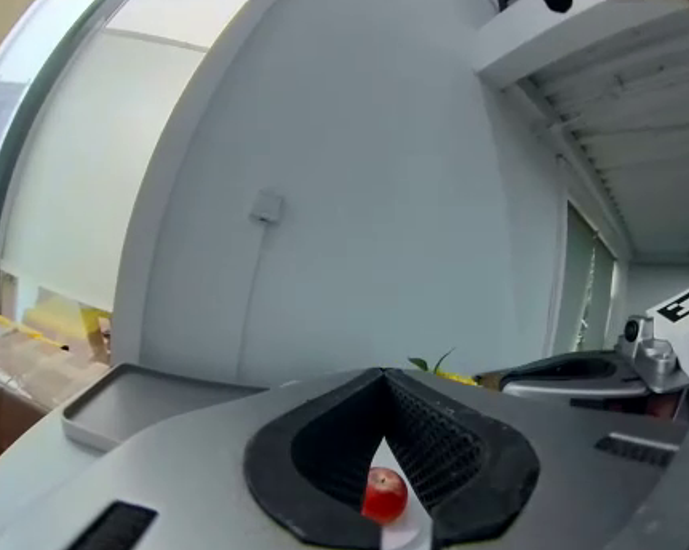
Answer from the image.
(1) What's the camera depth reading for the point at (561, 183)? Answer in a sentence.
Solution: The camera sees the point at (561, 183) at a depth of 141.0 centimetres.
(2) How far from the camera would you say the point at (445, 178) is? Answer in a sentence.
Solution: From where the picture was taken, the point at (445, 178) is about 93.2 centimetres away.
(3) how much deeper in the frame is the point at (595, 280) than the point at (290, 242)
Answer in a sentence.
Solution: Compared with the point at (290, 242), the point at (595, 280) is farther from the lens by 157.6 centimetres.
